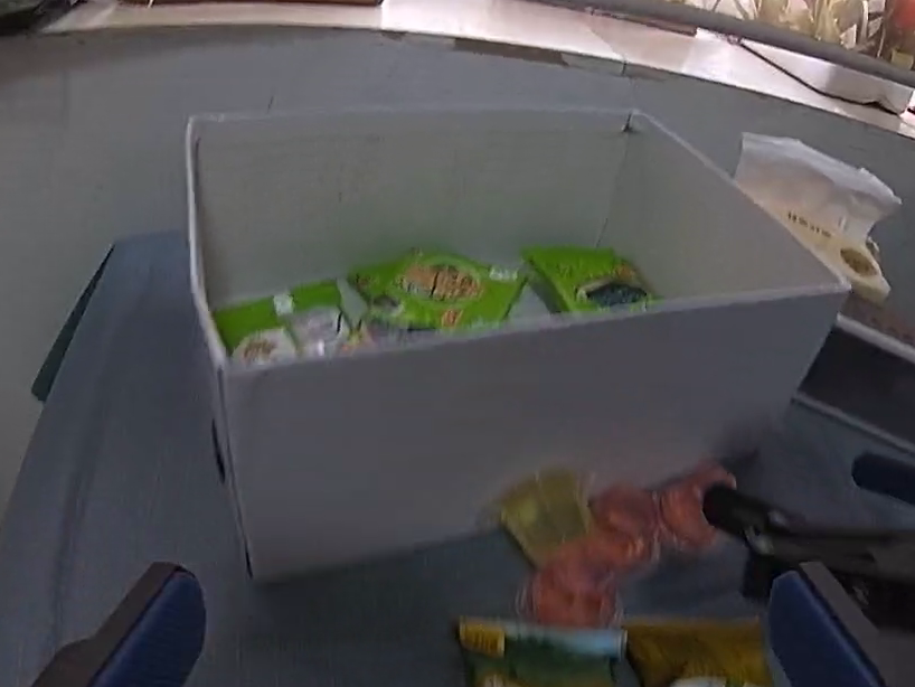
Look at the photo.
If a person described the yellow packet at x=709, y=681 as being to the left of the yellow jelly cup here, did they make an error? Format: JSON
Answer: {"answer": "yes"}
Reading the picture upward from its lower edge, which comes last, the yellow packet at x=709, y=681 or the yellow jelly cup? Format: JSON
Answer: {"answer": "the yellow jelly cup"}
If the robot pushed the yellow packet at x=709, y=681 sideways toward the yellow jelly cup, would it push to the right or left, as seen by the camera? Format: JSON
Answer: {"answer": "left"}
